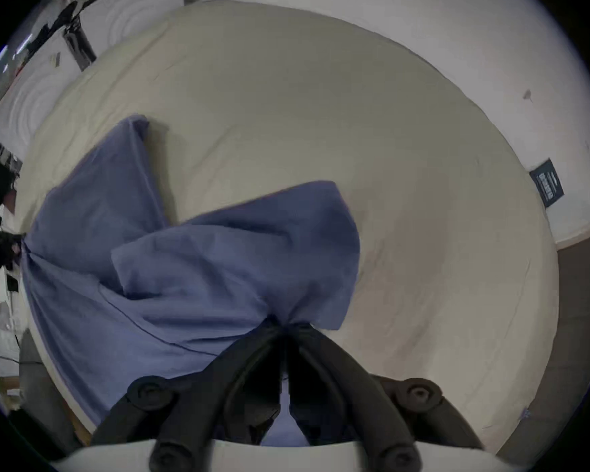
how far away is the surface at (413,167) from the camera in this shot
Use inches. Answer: about 7.0 inches
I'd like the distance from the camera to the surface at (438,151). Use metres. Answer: about 0.193 metres
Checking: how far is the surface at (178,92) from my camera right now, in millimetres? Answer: about 175 millimetres
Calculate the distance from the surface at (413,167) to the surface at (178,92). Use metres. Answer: about 0.308 metres
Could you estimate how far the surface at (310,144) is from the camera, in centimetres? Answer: about 16.9 centimetres
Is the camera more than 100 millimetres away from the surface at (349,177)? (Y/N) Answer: Y
